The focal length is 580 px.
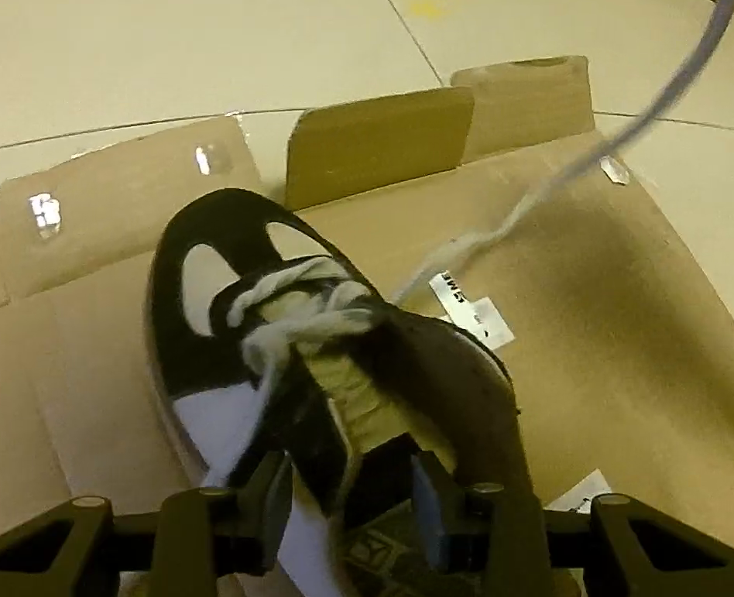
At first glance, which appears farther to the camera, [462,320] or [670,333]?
[670,333]

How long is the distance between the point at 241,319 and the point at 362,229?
0.130m

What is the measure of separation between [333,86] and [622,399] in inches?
11.27

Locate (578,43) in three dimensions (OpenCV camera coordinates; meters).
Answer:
(0.226, -0.273, 0.543)

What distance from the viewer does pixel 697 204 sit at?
0.452 m

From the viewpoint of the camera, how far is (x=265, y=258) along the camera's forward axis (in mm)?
238

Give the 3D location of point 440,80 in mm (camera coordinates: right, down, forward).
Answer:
(59, -173, 433)

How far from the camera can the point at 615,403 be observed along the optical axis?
31.5 centimetres

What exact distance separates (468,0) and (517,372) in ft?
1.333

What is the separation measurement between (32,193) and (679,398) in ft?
1.316

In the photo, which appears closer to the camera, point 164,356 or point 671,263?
point 164,356

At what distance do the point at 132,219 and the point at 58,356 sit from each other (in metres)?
0.082

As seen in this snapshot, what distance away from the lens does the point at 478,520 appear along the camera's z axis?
10.0 centimetres

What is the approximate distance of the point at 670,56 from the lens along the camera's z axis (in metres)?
0.615

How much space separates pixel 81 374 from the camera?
0.245m

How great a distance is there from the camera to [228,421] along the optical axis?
20.3cm

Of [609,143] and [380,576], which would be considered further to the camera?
[609,143]

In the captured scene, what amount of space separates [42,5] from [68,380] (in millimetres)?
341

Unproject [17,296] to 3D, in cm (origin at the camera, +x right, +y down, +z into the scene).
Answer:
(-17.6, -0.3, 25.4)

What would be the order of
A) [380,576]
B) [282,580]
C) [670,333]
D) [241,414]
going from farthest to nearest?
[670,333] > [282,580] > [241,414] > [380,576]

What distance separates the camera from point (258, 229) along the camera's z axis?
250 millimetres

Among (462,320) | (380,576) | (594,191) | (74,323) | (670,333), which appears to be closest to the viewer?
(380,576)

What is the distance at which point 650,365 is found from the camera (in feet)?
1.106
